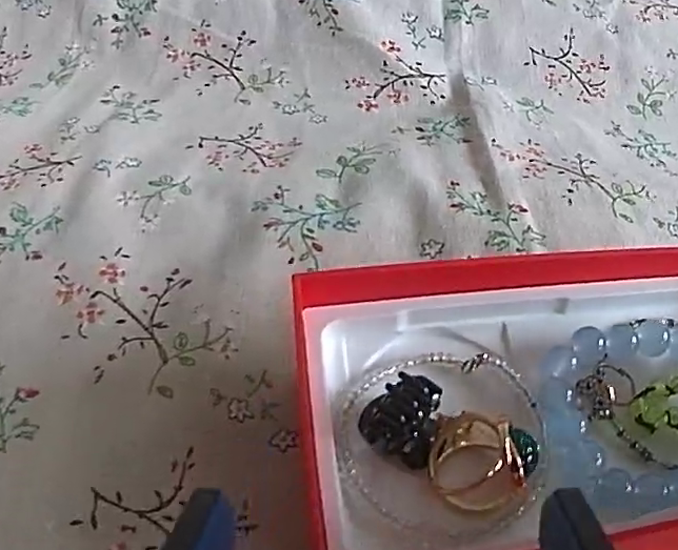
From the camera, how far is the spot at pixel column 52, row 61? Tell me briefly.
Maybe 15.1 inches.
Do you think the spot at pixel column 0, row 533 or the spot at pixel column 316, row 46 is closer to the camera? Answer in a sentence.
The closer one is the spot at pixel column 0, row 533.
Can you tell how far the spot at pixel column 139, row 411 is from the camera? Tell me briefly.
Looks like 8.3 inches.
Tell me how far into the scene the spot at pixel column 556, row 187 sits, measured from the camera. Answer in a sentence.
It's 11.5 inches away.
